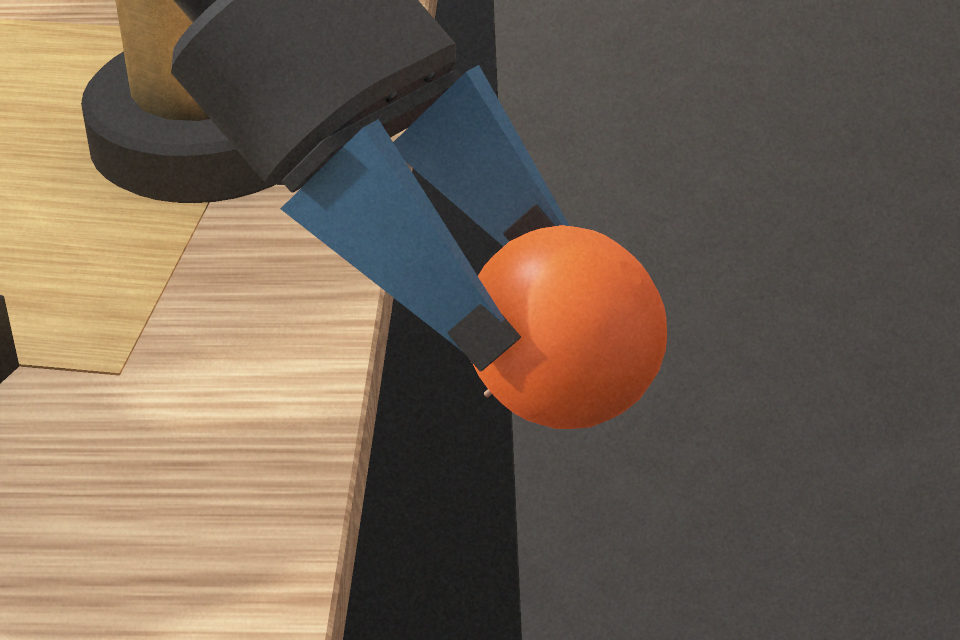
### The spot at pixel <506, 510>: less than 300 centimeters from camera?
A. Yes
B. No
A

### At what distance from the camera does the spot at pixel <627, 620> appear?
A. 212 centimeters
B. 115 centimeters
A

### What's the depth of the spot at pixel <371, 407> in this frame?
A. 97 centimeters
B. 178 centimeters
A

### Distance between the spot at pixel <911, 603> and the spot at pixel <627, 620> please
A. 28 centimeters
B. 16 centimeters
A

